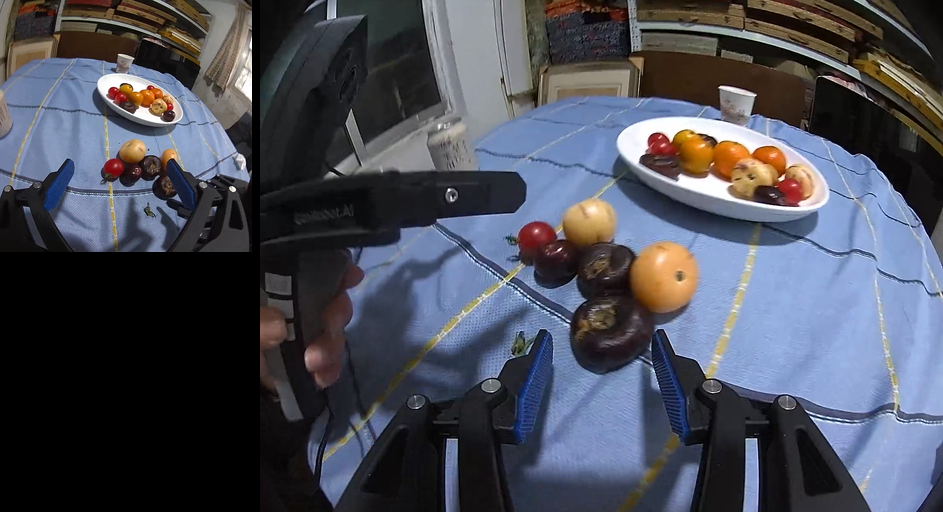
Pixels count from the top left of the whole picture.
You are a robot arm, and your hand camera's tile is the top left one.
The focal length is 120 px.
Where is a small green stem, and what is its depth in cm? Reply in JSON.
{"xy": [149, 211], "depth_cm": 14.0}
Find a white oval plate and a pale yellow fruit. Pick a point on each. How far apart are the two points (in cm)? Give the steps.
White oval plate: pixel (179, 113), depth ≈ 30.7 cm
Pale yellow fruit: pixel (132, 150), depth ≈ 17.3 cm
Difference in the image plane ≈ 16.7 cm
Depth difference = 30.7 - 17.3 = 13.4 cm
Distance = √(difference in the image plane² + depth difference²) = √(16.7² + 13.4²) = 21.4 cm
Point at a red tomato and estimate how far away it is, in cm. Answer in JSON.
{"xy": [114, 167], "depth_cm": 15.7}
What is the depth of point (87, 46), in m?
1.001
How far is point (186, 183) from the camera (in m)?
0.072
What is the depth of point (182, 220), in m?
0.132
